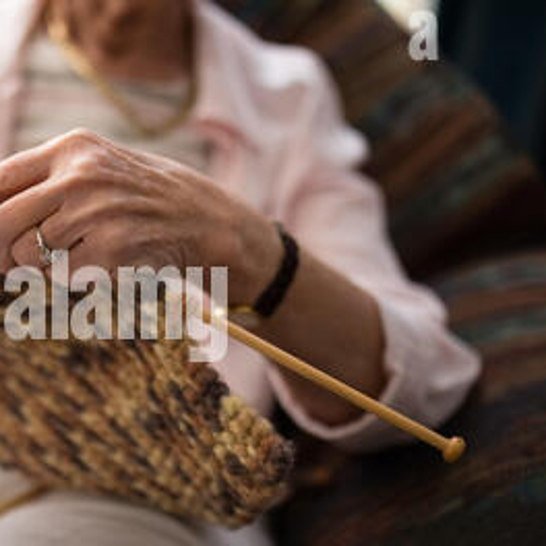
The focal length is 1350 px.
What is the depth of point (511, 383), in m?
0.944
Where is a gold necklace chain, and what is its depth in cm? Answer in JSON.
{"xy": [108, 89], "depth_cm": 101.5}
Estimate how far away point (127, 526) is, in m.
0.900
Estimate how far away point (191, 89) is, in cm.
104.4
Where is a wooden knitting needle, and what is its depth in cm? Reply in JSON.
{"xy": [338, 387], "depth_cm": 76.1}
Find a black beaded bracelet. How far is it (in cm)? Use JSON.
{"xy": [280, 278], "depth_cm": 83.6}
